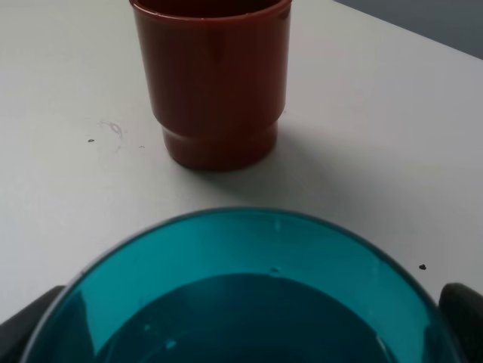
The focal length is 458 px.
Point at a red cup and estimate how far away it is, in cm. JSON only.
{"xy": [212, 75], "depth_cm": 21.3}
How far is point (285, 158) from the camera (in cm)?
27.1
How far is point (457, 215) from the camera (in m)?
0.23
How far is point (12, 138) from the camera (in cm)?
28.9
